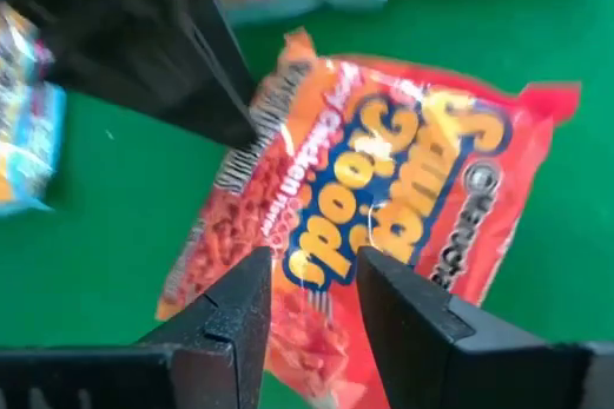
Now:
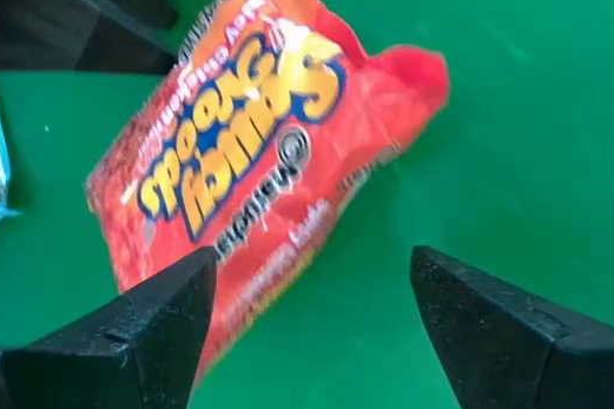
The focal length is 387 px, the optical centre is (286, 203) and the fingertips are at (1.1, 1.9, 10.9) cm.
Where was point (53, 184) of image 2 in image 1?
[99, 192]
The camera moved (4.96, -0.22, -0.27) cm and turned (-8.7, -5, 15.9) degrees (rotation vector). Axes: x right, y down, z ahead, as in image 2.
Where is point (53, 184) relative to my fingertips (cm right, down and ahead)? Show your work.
Same point in image 1: (99, 192)
Lens distortion: small
Corrected for the turn = (99, 192) rotated by (8.7, 5, -15.9) degrees = (134, 181)
Parallax in x = 134 - 53 = 81 px
Pixels from centre = 134 - 286 = -152 px
Depth = (focal length * move right - pixels from centre * move ahead) / parallax = (387 * 4.96 - (-152) * (-0.27)) / 81 = (1919.52 - 41.04) / 81 = 1878.48 / 81 = 23.2 cm
Right of the camera ≈ -14.2 cm
Down from the camera ≈ -1.2 cm
Offset = (right, down, depth) - fingertips = (-14.2, -1.2, 23.2) - (1.1, 1.9, 10.9) = (-15.3, -3.1, 12.3) cm
Between the fingers? no
